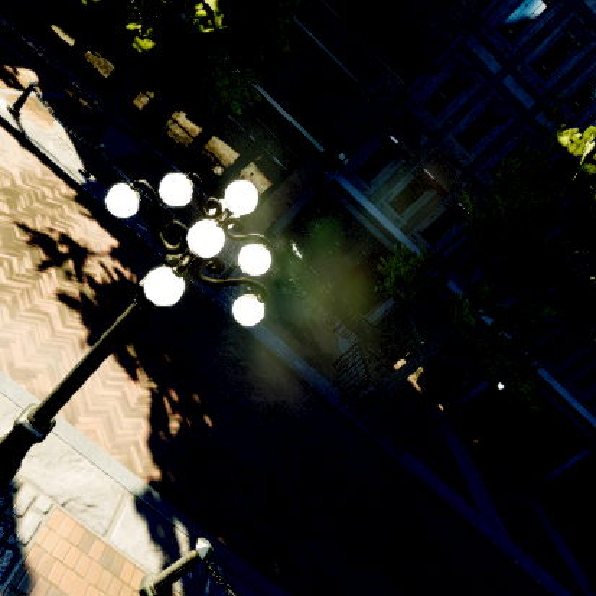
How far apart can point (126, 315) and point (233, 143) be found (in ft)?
42.0

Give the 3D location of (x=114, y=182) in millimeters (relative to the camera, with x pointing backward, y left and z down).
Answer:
(-10907, 4610, -2917)

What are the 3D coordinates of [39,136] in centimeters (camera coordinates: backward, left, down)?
(-953, 582, -365)

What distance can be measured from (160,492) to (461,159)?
558 inches

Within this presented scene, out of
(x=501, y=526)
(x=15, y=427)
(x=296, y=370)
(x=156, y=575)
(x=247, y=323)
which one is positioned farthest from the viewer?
(x=501, y=526)

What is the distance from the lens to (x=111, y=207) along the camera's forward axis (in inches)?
125

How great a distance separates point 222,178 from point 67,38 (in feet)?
22.5

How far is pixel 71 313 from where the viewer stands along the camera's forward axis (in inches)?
266

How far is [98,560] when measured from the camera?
460 cm

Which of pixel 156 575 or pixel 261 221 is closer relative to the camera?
pixel 156 575

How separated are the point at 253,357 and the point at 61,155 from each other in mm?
6282

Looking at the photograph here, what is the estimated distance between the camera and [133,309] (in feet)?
11.6

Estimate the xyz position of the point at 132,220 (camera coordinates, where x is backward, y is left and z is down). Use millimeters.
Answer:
(-10143, 3841, -1823)

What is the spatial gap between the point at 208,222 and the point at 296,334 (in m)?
10.2

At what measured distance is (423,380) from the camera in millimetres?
18921

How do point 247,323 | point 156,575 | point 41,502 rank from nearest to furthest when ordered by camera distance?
point 247,323 < point 41,502 < point 156,575

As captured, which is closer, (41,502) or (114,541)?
(41,502)

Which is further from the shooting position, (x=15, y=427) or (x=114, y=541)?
(x=114, y=541)

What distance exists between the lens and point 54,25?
13.6 m

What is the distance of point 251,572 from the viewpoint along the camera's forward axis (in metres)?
6.00

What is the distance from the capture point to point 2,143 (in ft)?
27.7

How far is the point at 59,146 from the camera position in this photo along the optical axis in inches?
391

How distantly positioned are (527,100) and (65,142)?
13.9 m
